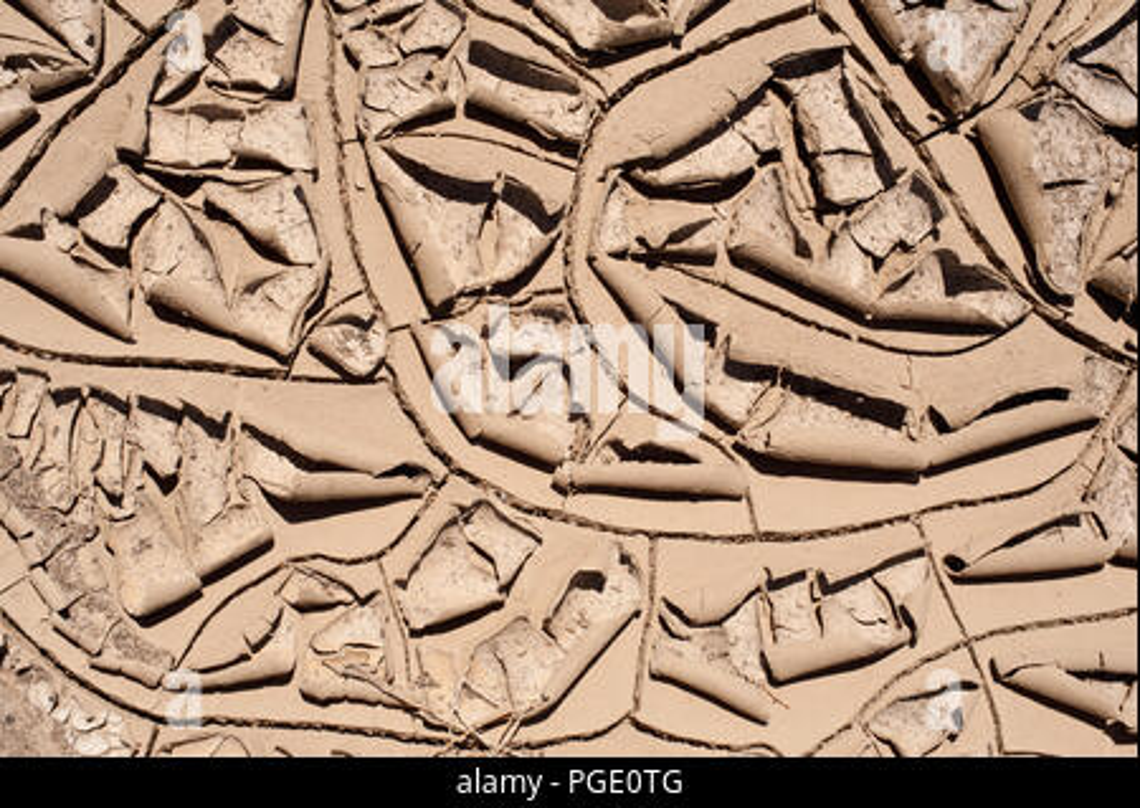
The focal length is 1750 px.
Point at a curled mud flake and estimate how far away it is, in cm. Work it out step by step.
Location: (1057, 183)
Endpoints: (1039, 102), (1083, 290)
Apparent size = sqrt((1083 - 1039)**2 + (290 - 102)**2) = 193 px
Physical size ~ 11.0 cm
Depth = focal length * physical size / apparent size = 1750 * 11.0 / 193 = 99.7 cm
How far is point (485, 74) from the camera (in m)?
0.976
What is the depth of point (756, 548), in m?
0.997
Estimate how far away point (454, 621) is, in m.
0.985
